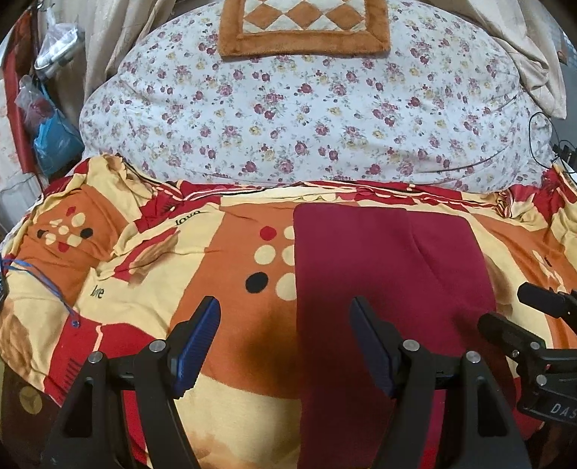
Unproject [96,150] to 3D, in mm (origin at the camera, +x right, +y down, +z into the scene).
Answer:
(-623, -279, 522)

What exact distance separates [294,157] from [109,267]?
420 millimetres

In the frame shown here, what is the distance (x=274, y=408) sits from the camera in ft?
0.52

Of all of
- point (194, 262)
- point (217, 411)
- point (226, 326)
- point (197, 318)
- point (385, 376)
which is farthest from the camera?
point (194, 262)

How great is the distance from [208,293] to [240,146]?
33.3 centimetres

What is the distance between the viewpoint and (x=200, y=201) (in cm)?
45.8

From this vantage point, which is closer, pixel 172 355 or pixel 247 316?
pixel 172 355

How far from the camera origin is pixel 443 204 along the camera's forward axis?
38.0 cm

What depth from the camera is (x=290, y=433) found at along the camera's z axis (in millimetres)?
140

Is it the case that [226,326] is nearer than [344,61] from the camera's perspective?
Yes

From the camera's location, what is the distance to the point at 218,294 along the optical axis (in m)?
0.26

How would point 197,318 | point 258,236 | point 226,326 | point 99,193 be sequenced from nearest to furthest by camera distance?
point 197,318 < point 226,326 < point 258,236 < point 99,193

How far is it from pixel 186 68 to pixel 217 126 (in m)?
0.20

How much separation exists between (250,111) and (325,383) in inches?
19.99

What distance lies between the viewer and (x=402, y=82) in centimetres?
40.9

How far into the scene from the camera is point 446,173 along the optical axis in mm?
426

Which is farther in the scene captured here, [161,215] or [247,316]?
[161,215]

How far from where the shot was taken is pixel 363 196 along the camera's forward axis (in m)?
0.42

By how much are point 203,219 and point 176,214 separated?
9.0 cm

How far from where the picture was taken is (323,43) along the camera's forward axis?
37.8cm

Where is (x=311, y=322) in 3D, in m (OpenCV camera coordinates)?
(0.018, 0.069, 0.173)

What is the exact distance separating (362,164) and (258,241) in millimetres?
278

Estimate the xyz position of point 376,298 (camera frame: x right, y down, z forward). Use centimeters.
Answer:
(7.3, 5.2, 17.7)
